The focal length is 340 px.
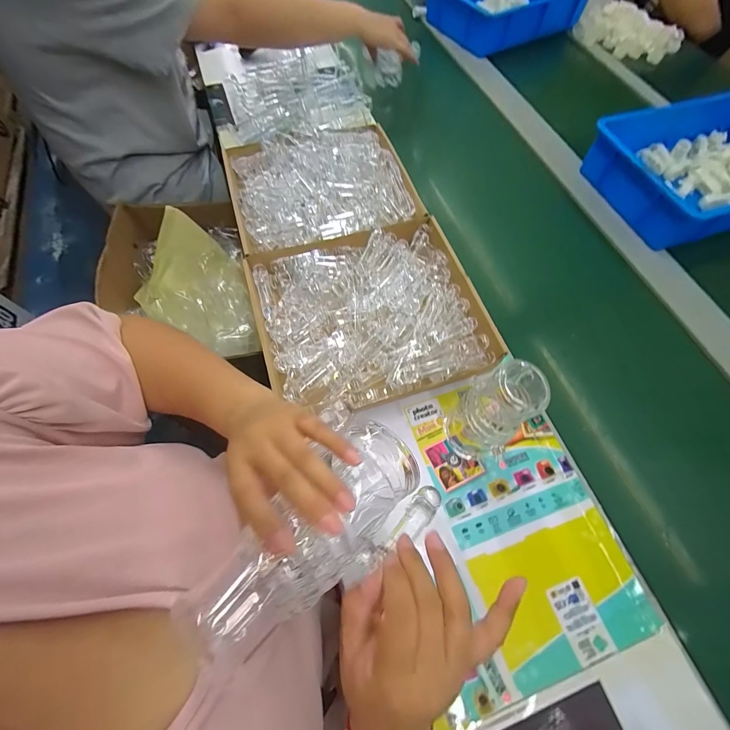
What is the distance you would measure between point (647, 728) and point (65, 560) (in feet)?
1.775

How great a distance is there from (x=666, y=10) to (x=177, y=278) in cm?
161.7

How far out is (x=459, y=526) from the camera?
0.422 meters

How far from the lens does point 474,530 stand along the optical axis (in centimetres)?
41.9

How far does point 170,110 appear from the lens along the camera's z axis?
0.701 meters

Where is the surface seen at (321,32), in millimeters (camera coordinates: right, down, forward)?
(-82, -634, 653)

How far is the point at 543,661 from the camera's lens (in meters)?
0.366

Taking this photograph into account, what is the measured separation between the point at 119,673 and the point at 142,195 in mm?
930

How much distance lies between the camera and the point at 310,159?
0.602 meters

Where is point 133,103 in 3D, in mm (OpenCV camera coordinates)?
(-458, -516, 676)

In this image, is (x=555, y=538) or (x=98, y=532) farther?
(x=555, y=538)

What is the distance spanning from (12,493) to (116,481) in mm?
57

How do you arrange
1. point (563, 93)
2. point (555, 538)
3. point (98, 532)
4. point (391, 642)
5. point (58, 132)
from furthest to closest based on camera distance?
point (563, 93), point (58, 132), point (555, 538), point (98, 532), point (391, 642)

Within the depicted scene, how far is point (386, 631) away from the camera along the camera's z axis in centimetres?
19.4

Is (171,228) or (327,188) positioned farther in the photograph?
(171,228)

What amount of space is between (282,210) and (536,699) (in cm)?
70.5

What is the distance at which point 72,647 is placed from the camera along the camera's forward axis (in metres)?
0.175

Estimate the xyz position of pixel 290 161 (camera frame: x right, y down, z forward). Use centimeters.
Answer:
(-13.3, -36.2, 60.8)

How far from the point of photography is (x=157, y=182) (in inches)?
32.84

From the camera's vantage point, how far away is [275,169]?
23.75 inches

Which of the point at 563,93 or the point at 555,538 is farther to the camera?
the point at 563,93

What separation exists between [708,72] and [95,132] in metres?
1.570

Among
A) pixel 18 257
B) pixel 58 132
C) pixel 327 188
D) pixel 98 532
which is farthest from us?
pixel 18 257
